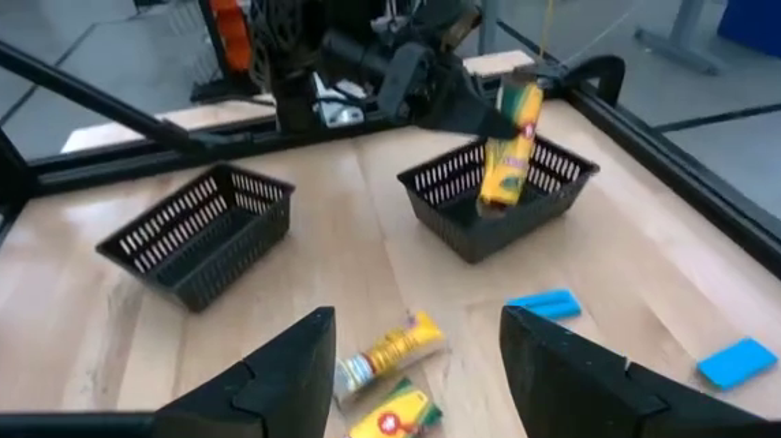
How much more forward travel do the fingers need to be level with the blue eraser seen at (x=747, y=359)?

0.161 m

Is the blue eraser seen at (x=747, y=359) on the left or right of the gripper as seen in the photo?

right

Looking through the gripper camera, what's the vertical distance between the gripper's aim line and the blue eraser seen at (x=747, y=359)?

0.121 m down

